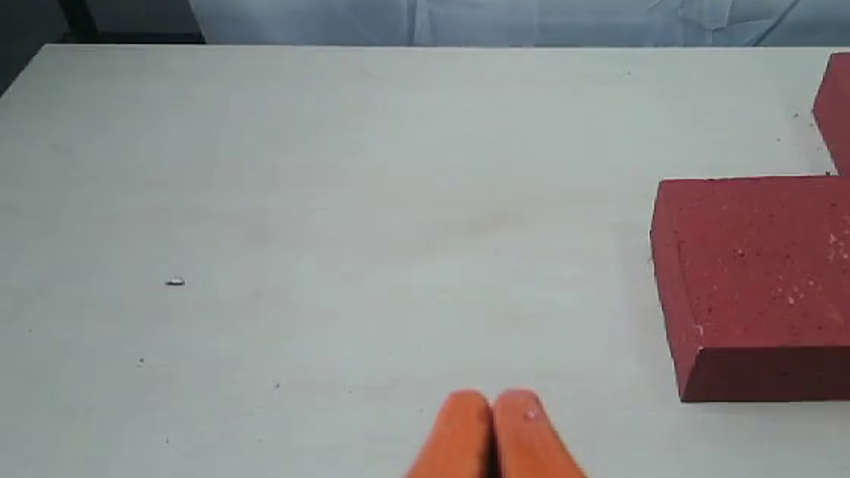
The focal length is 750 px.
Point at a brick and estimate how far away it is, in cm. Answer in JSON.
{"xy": [808, 286], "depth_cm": 37.2}
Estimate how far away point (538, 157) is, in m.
0.524
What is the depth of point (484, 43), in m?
0.676
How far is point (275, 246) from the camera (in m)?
0.474
